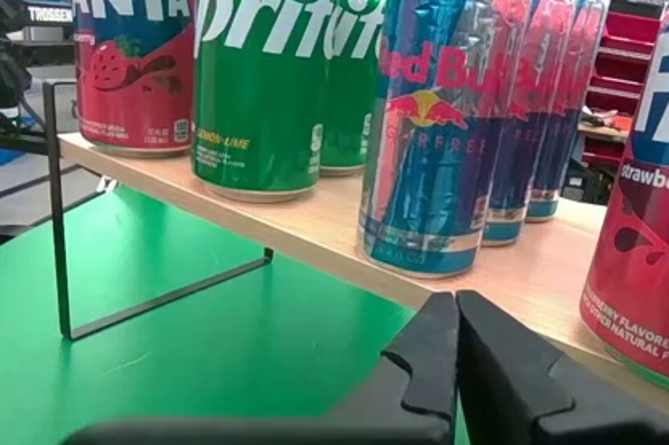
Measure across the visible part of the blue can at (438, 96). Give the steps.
Physical size ≈ 4.9 cm
Edges: (378, 88), (507, 107)
Size in the image = √((507 − 378)² + (107 − 88)²) = 130 px
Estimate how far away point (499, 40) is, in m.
0.181
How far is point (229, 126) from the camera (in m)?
0.245
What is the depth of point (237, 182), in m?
0.255
